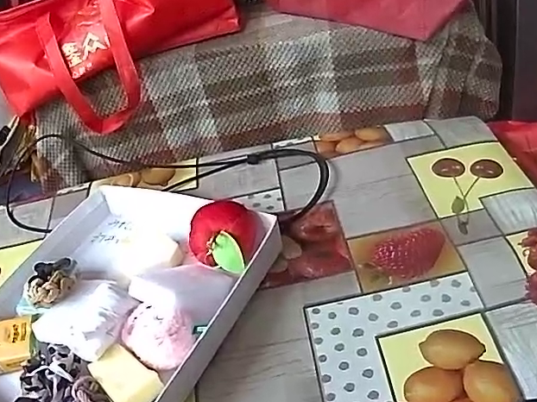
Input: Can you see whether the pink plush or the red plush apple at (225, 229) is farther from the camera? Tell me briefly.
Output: Looks like the red plush apple.
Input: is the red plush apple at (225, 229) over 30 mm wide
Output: yes
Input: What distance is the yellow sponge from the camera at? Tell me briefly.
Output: About 423 mm.
